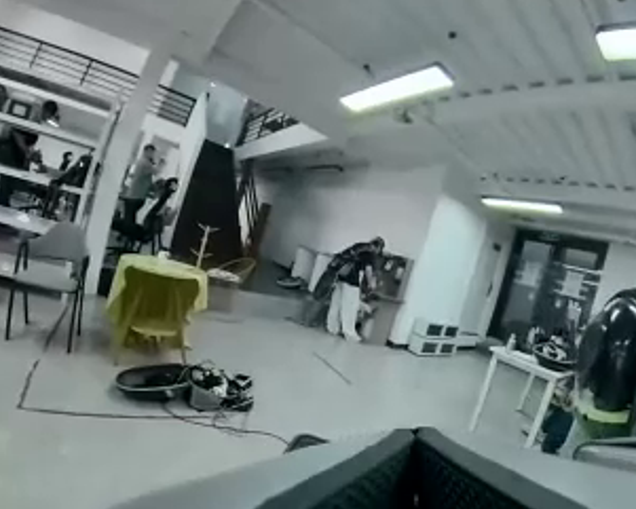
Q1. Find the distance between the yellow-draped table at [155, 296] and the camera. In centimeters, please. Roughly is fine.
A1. About 244 cm.

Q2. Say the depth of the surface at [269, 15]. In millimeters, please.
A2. About 2526 mm.

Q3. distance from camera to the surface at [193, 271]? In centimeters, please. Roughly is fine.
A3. Approximately 228 cm.

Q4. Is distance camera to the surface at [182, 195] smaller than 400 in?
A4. yes

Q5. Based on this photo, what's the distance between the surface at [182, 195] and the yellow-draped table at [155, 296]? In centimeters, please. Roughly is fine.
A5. About 351 cm.

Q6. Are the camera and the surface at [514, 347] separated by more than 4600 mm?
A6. no

